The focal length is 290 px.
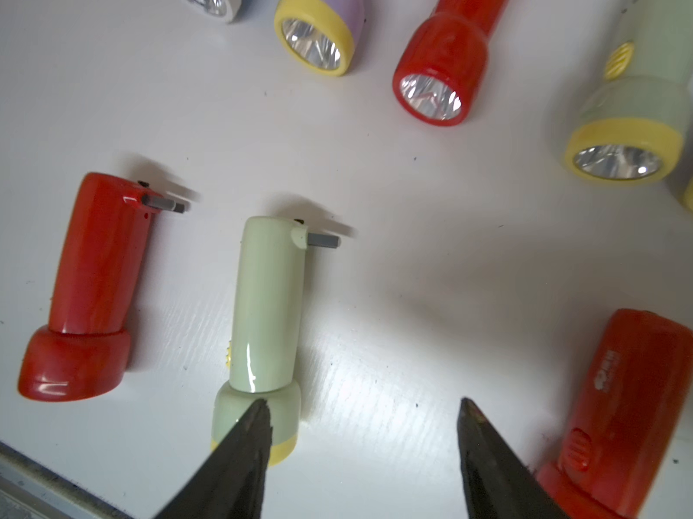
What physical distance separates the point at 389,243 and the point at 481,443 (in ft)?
0.393

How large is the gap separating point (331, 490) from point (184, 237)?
0.592ft

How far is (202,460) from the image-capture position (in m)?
0.199

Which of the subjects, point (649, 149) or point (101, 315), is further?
point (101, 315)

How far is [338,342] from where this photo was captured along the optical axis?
0.609ft

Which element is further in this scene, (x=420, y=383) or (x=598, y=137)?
(x=420, y=383)

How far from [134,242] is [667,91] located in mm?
303

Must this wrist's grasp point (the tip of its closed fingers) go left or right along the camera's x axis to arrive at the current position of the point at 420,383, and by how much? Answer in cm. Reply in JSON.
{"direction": "right", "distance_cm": 3.9}

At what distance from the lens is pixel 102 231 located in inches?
7.36

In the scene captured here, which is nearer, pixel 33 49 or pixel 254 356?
pixel 254 356

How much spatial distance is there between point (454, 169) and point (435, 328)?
93 millimetres

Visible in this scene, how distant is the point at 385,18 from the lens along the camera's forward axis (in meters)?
0.185

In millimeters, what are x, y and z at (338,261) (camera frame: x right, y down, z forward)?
(-4, 1, 186)

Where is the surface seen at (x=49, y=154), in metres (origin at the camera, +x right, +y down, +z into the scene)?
(-0.215, -0.072, 0.225)

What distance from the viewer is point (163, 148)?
0.686ft

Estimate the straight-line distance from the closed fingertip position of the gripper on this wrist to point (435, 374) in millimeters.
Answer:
95

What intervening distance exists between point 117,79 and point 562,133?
0.990 ft

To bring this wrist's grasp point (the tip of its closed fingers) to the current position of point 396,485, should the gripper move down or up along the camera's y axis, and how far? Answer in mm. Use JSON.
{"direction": "down", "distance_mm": 80}

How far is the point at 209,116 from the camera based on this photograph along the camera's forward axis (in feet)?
0.669

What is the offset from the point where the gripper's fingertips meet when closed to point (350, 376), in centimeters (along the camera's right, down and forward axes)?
(-0.3, 2.0, 8.8)

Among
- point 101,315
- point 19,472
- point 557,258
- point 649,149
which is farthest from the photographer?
point 19,472

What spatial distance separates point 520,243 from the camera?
0.554 ft

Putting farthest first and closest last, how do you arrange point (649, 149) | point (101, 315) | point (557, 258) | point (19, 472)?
point (19, 472) → point (101, 315) → point (557, 258) → point (649, 149)

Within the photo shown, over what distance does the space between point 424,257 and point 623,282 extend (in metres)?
0.114

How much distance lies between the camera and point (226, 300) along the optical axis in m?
0.199

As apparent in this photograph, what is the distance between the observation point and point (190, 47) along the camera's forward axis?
208 millimetres

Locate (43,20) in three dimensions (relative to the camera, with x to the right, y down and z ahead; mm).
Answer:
(-226, -166, 230)
